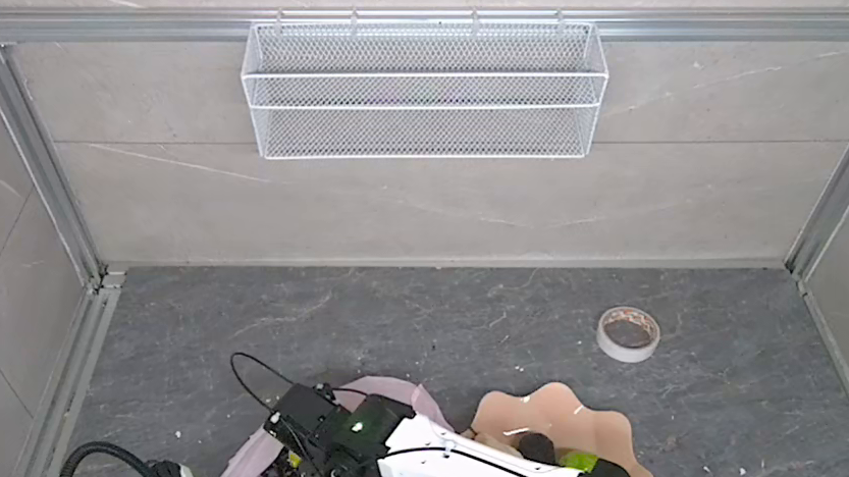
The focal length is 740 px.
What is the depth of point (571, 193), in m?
1.154
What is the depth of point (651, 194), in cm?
115.9
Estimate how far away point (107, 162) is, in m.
1.104
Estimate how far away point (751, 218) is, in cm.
119.5
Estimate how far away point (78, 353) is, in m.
1.164
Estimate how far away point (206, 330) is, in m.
1.150
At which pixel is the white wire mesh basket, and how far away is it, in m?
(310, 104), 0.894 m
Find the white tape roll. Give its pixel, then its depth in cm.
(606, 348), 110.9 cm
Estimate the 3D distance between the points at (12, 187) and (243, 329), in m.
0.373
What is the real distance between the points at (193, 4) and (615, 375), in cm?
76.0
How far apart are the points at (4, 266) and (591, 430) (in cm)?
82.5
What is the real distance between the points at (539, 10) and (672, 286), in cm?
50.6
